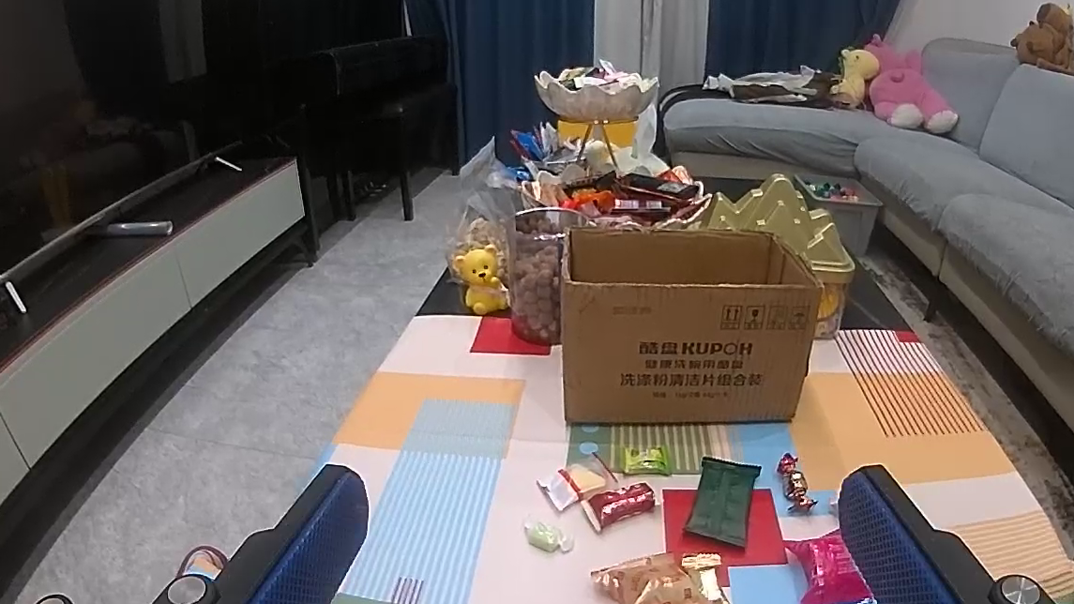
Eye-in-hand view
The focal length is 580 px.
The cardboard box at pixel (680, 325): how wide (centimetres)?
22.9

